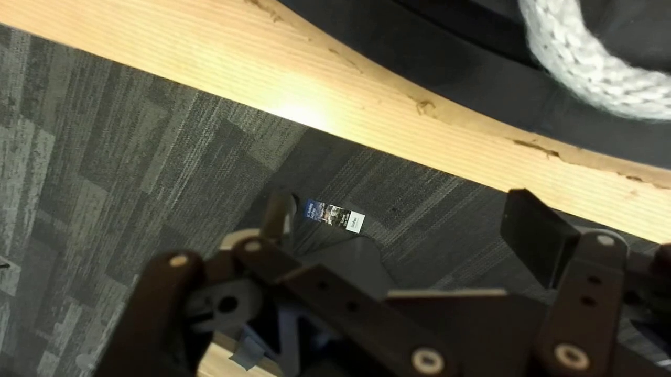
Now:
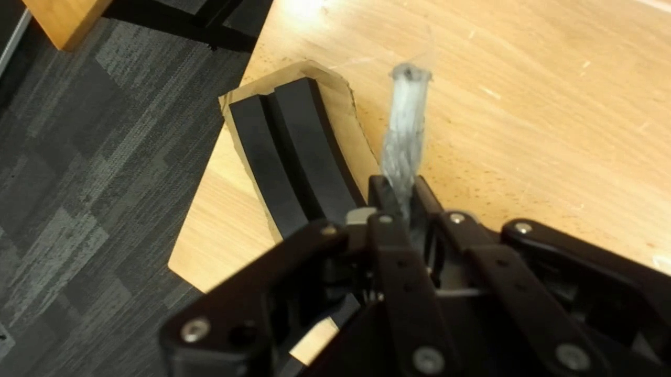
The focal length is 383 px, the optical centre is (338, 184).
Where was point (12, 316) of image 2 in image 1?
[5, 245]
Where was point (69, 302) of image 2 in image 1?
[51, 216]
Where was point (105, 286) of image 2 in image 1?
[77, 191]
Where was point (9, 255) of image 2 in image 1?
out of view
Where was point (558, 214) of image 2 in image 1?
out of view
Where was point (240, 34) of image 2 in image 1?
out of view
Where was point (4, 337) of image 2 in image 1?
[9, 266]
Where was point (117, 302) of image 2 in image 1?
[95, 202]
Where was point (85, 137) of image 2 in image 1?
out of view
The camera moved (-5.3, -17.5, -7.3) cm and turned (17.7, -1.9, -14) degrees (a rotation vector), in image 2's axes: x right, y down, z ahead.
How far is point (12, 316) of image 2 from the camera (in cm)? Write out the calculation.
Match in image 1: (5, 245)
Lens distortion: small
Without the rotation = (5, 245) rotated by (-17.7, 1.9, 14) degrees = (-14, 283)
Shift in y = 283 - 316 = -33 px
Pixels from centre = 283 - 184 = 99 px
Depth = (focal length * move down - pixels from centre * move ahead) / shift = (383 * (-17.5) - 99 * (-7.3)) / (-33) = (-6702.5 - (-722.7)) / (-33) = -5979.8 / (-33) = 181.2 cm
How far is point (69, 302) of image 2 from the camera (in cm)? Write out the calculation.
Match in image 1: (51, 216)
Lens distortion: small
Without the rotation = (51, 216) rotated by (-17.7, 1.9, 14) degrees = (44, 265)
Shift in y = 265 - 302 = -37 px
Pixels from centre = 265 - 184 = 81 px
Depth = (focal length * move down - pixels from centre * move ahead) / shift = (383 * (-17.5) - 81 * (-7.3)) / (-37) = (-6702.5 - (-591.3)) / (-37) = -6111.2 / (-37) = 165.2 cm
